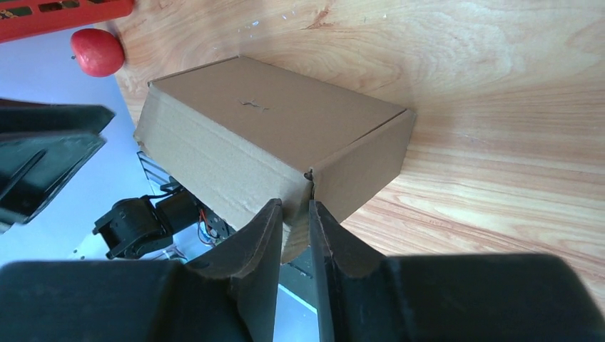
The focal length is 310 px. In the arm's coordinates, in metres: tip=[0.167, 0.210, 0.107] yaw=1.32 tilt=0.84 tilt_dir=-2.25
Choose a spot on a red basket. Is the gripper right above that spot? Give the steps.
Red basket: at (30, 17)
Spot straight below the gripper: (395, 141)
Offset right in the picture ≈ -0.386 m
Offset up in the picture ≈ 0.063 m
Picture right, in the arm's axes = (cos(yaw), sin(yaw)) = (cos(1.32), sin(1.32)) = (0.248, 0.969)
Picture up, in the arm's axes = (-sin(yaw), cos(yaw)) = (-0.969, 0.248)
Move = offset right · picture right + offset up · picture up = -0.386 · (0.248, 0.969) + 0.063 · (-0.969, 0.248) = (-0.157, -0.358) m
Goal = tip + move = (0.167, 0.210) + (-0.157, -0.358) = (0.010, -0.148) m
Length of the move = √((-0.157)² + (-0.358)²) = 0.391 m
Lined up (within 0.02 m)? 0.391 ≥ 0.02, so no
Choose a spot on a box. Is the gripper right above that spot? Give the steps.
Box: at (259, 135)
Spot straight below the gripper: (395, 141)
Offset right in the picture ≈ -0.036 m
Offset up in the picture ≈ 0.022 m
Picture right, in the arm's axes = (cos(yaw), sin(yaw)) = (cos(1.32), sin(1.32)) = (0.248, 0.969)
Picture up, in the arm's axes = (-sin(yaw), cos(yaw)) = (-0.969, 0.248)
Move = offset right · picture right + offset up · picture up = -0.036 · (0.248, 0.969) + 0.022 · (-0.969, 0.248) = (-0.030, -0.029) m
Goal = tip + move = (0.167, 0.210) + (-0.030, -0.029) = (0.137, 0.181) m
Length of the move = √((-0.030)² + (-0.029)²) = 0.042 m
Lined up (within 0.02 m)? 0.042 ≥ 0.02, so no
